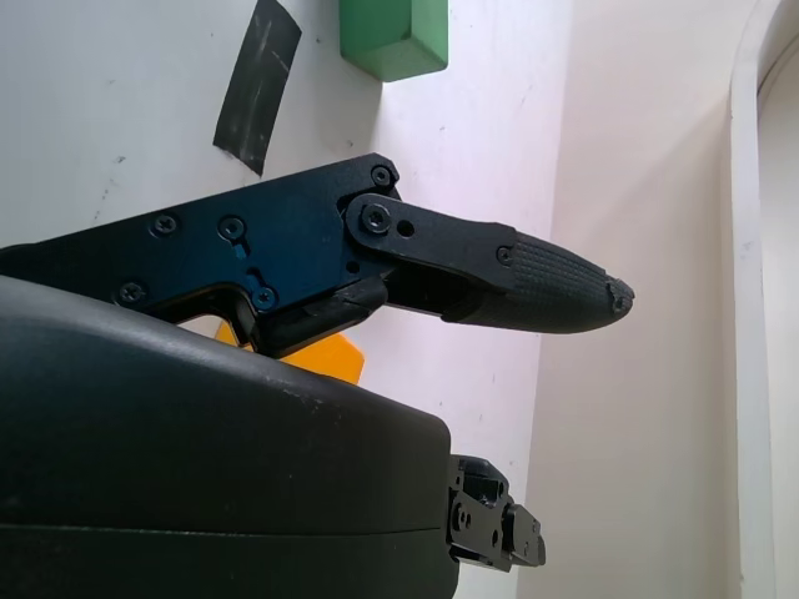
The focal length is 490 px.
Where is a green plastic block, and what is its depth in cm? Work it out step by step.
Pixel: (392, 38)
Edges: (340, 41), (447, 41)
Size in the image = 447 - 340 = 107 px
True size: about 5.9 cm
Depth = focal length * true size / size in the image = 490 * 5.9 / 107 = 27.0 cm
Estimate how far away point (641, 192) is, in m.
0.678
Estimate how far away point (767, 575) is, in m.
0.446
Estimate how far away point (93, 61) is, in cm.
15.7
